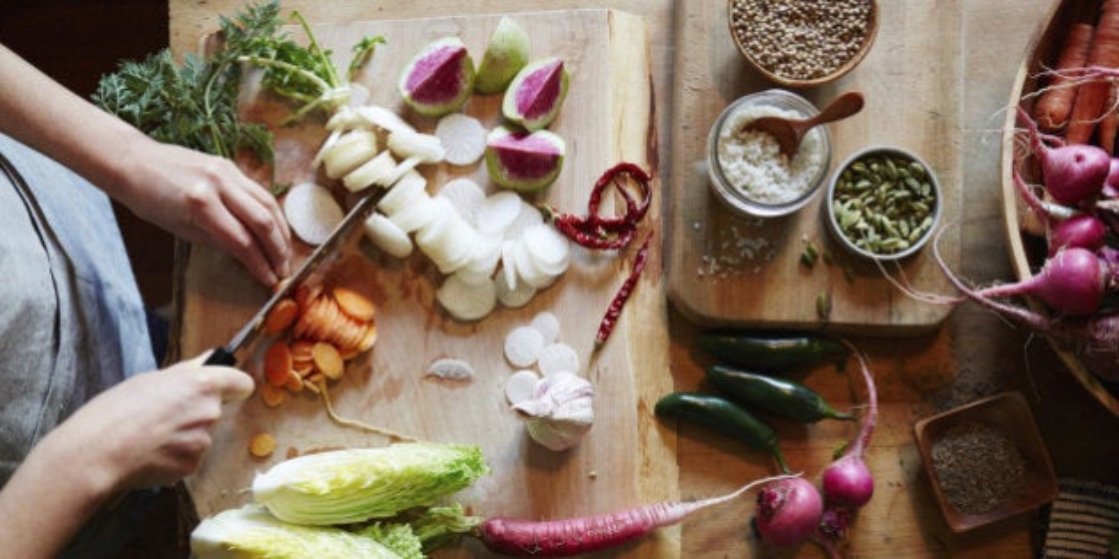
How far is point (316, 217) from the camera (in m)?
0.96
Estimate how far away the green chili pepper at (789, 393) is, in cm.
95.3
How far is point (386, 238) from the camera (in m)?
0.94
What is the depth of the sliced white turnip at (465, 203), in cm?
96.8
